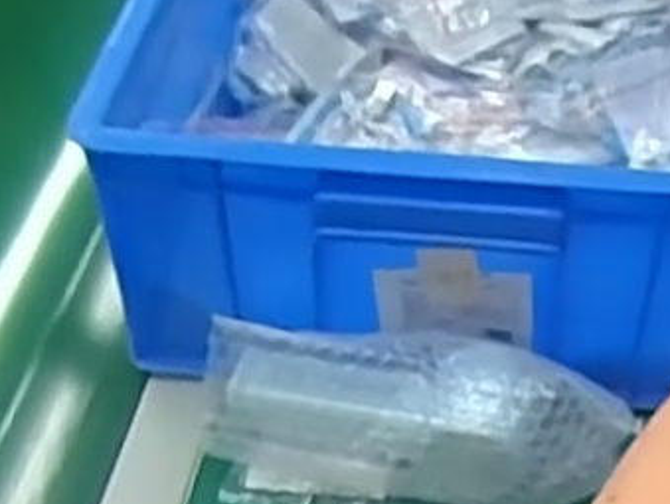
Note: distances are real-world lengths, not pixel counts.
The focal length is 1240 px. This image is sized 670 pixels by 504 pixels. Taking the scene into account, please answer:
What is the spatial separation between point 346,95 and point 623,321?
255 mm

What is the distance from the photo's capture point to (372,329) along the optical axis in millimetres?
631

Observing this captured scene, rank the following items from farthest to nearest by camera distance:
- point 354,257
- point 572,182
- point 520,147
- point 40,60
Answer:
point 40,60
point 520,147
point 354,257
point 572,182

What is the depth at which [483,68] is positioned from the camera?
80.7 cm

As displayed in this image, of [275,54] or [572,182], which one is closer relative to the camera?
[572,182]

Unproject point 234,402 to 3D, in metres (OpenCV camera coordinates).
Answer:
(-0.048, 0.073, 0.612)

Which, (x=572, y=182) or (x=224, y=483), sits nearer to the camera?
(x=572, y=182)

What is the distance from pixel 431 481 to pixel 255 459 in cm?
8.8

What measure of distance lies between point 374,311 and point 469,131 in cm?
20.0

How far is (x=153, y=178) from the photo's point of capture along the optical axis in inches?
22.93

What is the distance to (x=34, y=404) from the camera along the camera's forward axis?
2.108 feet

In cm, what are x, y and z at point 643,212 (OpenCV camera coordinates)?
(14.1, -1.8, 55.7)

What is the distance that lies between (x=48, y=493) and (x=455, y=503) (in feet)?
0.659

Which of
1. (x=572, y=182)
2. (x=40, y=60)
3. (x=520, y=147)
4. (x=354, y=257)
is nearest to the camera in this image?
(x=572, y=182)

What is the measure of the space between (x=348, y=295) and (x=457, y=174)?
105 mm

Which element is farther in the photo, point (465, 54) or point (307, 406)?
point (465, 54)

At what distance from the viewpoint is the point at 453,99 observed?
79.2cm

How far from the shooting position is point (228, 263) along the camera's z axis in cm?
61.8

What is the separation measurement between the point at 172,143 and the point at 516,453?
8.34 inches

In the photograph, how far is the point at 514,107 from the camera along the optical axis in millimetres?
779

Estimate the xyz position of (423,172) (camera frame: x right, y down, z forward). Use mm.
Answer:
(40, -35, 551)

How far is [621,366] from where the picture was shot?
0.655 metres

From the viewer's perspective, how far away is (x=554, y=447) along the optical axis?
0.585 m
